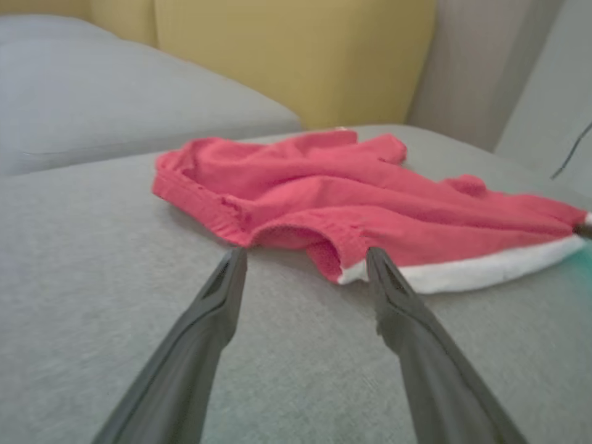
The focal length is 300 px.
> Depth estimate for the yellow cushion at (293, 55), please. I need it in centimetres. Return JSON.
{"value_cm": 72.8}
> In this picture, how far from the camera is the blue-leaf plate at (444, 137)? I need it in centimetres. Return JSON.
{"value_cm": null}
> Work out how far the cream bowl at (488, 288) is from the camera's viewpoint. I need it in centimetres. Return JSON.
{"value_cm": null}
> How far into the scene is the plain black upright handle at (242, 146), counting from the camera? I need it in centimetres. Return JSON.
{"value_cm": null}
